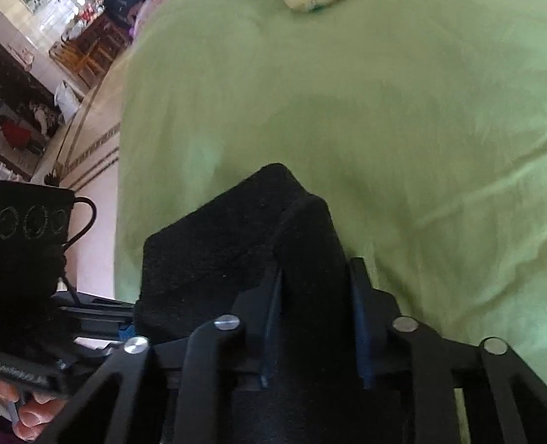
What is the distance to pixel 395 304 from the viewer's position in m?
0.087

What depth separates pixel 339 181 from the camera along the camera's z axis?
16.7 cm

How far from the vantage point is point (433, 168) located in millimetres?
142

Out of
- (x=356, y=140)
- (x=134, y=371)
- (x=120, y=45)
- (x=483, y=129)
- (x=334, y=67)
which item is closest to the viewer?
(x=134, y=371)

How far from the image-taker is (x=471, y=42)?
147mm

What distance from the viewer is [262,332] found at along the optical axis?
0.079 meters

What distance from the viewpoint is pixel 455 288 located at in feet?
0.394

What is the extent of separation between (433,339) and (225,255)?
0.085 m

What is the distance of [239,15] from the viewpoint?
271 mm

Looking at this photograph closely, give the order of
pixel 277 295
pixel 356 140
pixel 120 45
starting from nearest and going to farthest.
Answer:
pixel 277 295, pixel 356 140, pixel 120 45

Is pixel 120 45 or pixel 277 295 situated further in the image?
pixel 120 45

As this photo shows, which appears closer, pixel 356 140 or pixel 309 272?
pixel 309 272

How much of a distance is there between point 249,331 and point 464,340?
0.099 meters

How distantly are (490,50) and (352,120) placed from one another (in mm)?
111

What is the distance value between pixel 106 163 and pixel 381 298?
2.541 metres

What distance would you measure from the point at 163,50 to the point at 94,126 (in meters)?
3.086

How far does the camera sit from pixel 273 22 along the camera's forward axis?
25.1 centimetres

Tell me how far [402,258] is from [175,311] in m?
0.110

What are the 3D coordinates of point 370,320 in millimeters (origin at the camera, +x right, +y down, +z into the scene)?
(27, 29, 80)

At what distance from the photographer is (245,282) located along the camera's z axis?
0.119 meters

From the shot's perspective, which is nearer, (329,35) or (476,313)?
(476,313)

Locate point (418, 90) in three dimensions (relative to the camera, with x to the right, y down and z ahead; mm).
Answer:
(89, -81, 160)

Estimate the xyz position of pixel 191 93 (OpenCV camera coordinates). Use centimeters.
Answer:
(-8.0, -11.8, 26.2)
